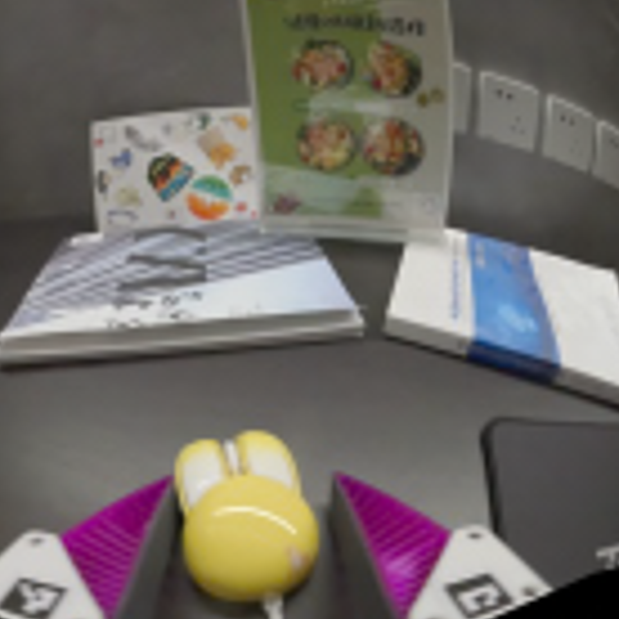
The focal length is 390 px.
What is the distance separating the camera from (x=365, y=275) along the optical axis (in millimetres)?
399

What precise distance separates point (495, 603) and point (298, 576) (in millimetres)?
103

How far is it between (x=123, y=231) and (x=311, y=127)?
25.9 cm

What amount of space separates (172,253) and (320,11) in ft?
0.998

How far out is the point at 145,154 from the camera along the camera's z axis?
43.1cm

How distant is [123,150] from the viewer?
16.69 inches

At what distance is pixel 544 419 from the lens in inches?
9.74

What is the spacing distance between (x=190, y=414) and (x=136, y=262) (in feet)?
0.680

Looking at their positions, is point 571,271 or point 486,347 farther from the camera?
point 571,271

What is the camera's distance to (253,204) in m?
0.474

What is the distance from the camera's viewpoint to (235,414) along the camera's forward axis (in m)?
0.238

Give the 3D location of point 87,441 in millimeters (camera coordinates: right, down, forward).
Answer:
(-135, 82, 204)

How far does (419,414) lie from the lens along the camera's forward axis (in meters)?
0.250

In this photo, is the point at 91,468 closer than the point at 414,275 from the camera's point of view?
Yes

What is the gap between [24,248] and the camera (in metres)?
0.426

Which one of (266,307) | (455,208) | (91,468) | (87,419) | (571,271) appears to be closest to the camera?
(91,468)

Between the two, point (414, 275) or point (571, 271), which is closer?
point (414, 275)

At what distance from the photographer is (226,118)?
1.426 ft

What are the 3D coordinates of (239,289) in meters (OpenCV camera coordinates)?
(-0.060, -0.018, 0.337)

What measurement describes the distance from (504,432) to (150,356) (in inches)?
10.30

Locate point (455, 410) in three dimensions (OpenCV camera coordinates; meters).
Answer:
(0.104, 0.068, 0.255)

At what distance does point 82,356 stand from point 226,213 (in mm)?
271

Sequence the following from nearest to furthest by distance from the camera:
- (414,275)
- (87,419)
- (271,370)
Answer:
(87,419) < (271,370) < (414,275)
